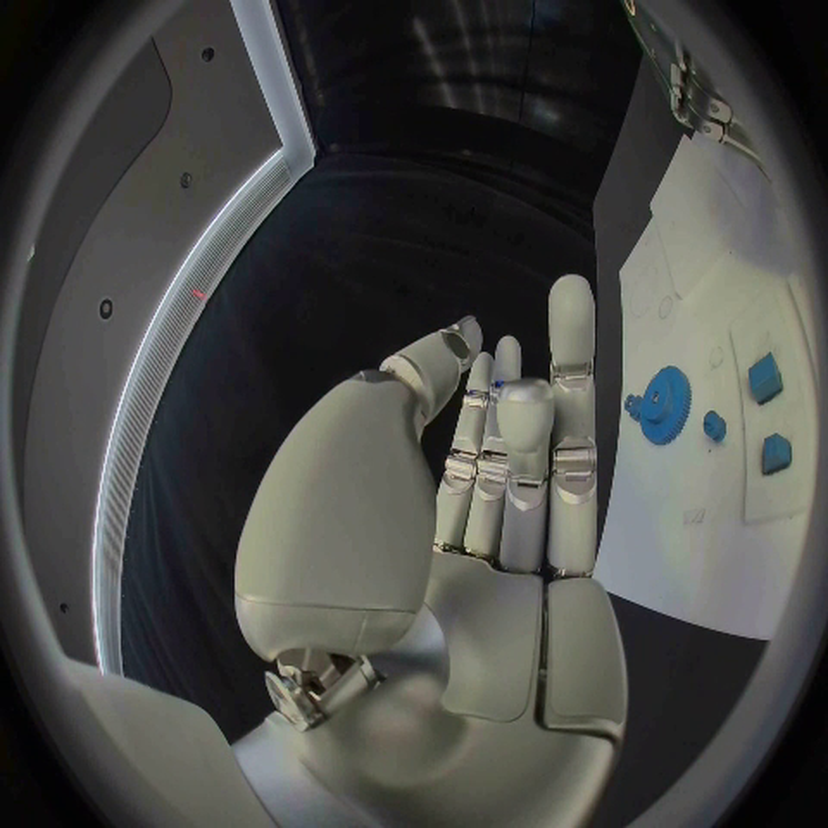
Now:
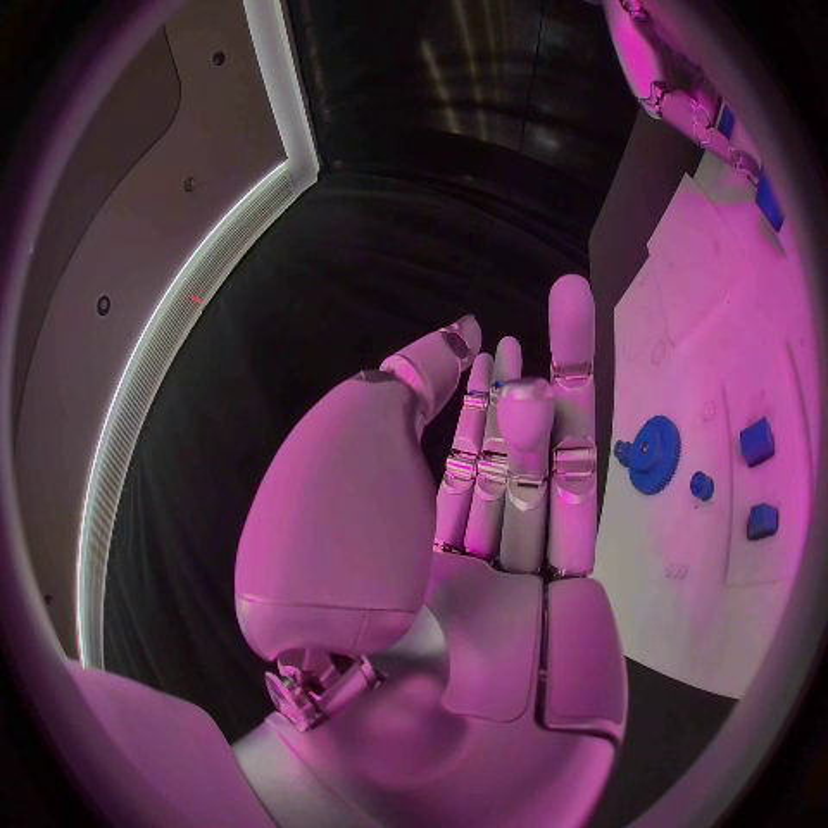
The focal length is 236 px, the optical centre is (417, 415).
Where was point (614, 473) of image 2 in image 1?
[626, 427]
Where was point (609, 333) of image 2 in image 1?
[615, 296]
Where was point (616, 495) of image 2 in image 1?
[628, 452]
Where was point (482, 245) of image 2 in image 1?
[484, 218]
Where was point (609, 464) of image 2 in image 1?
[621, 419]
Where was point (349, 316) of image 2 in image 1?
[353, 295]
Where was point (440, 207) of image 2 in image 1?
[440, 183]
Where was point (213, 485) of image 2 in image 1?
[224, 473]
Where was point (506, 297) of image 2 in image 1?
[510, 268]
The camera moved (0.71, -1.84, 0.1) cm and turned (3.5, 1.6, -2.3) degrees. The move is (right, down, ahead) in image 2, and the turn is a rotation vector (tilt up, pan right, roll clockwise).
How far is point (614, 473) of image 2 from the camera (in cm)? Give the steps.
Same point in image 1: (626, 427)
Lens distortion: too large to triangulate
Estimated depth ≈ 22.4 cm
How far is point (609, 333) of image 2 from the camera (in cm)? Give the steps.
Same point in image 1: (615, 296)
Lens distortion: too large to triangulate
Estimated depth ≈ 32.0 cm
